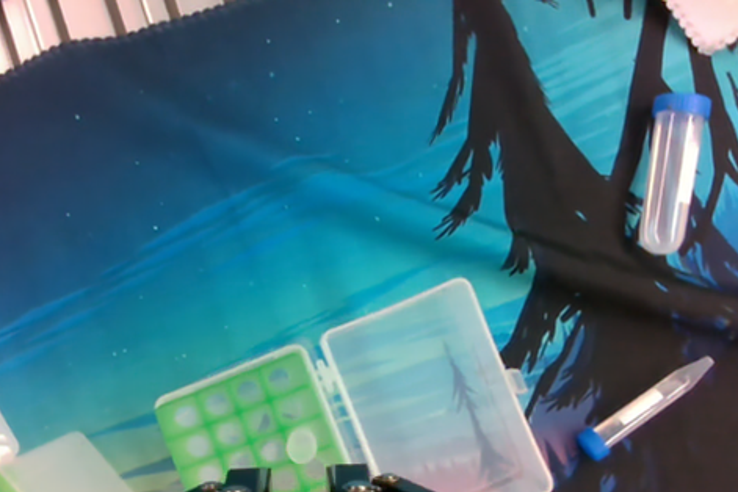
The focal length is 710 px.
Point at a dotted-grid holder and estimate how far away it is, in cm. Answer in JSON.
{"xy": [246, 420], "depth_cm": 37.4}
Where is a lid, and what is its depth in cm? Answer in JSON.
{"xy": [442, 428], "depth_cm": 50.0}
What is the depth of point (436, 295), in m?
0.50
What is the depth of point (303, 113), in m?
0.50
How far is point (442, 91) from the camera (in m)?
0.49
